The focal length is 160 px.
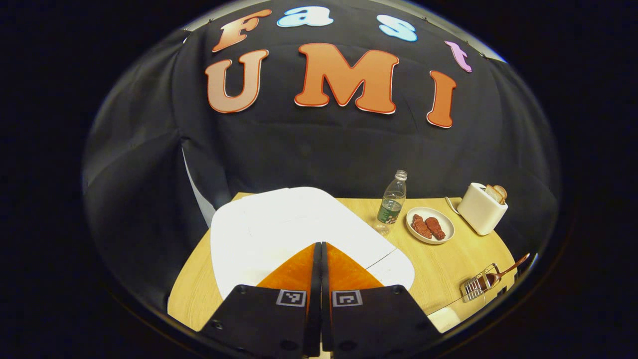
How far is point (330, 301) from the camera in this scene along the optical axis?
0.061 metres

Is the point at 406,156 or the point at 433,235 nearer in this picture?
the point at 433,235

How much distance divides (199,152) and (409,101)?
3.412ft

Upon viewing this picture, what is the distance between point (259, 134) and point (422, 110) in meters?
0.658

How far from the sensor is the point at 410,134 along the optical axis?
52.4cm

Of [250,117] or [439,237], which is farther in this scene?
[250,117]

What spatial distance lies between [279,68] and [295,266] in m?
0.630

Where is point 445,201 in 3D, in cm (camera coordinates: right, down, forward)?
(61.8, 10.7, 59.4)

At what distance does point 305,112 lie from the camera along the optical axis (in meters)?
0.512

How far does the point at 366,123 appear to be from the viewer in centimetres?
51.7

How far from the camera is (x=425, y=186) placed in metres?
0.632

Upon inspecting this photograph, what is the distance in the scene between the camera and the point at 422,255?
1.104 feet

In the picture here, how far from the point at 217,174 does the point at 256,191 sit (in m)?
0.314

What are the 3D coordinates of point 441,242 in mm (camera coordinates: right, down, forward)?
(381, 214, 350)

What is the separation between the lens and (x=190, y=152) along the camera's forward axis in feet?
2.149

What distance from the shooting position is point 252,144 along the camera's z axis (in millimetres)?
614

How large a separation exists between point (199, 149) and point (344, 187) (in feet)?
2.624

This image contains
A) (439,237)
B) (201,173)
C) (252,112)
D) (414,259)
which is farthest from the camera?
(201,173)

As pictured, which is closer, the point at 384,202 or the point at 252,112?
the point at 384,202

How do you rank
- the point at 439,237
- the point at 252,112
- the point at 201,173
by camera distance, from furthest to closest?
the point at 201,173 > the point at 252,112 > the point at 439,237

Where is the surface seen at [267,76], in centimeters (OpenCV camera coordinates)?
(-18.8, -43.7, 43.9)

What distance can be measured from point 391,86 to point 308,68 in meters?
0.297

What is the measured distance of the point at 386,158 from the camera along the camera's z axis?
58.2cm
